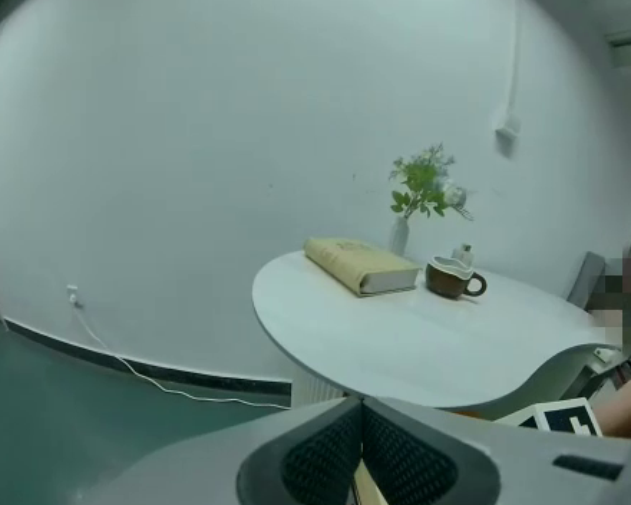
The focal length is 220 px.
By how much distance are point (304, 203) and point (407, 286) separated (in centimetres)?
42.5

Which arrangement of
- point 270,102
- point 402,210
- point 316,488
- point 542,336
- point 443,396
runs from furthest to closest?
point 270,102 > point 402,210 > point 542,336 > point 443,396 > point 316,488

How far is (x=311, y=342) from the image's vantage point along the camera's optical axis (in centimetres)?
22.3

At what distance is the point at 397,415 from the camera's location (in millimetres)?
66

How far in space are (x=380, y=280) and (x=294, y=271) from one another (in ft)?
0.544

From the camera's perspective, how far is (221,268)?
74.7 cm

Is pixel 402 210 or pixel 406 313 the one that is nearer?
pixel 406 313

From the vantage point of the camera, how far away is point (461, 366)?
19.2cm

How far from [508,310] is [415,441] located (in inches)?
20.33

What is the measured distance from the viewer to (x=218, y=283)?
762 mm

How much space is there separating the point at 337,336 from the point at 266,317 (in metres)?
0.092

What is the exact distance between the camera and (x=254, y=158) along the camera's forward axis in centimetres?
65.5

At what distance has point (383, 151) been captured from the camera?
64.6cm

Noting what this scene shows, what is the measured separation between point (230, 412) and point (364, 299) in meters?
0.910

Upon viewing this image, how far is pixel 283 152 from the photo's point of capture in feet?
2.137

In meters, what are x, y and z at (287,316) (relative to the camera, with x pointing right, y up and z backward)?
(-0.037, -0.080, -0.269)

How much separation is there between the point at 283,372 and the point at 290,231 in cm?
62.6

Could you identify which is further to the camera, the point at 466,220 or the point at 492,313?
the point at 466,220

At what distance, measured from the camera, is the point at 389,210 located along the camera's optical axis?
2.278 ft

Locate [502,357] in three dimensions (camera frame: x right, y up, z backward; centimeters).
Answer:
(25.6, -13.8, -20.5)

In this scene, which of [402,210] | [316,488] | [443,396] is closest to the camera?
[316,488]

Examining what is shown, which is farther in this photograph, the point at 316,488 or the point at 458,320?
the point at 458,320

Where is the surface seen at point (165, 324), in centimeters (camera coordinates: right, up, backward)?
(-63.9, -27.4, -81.1)
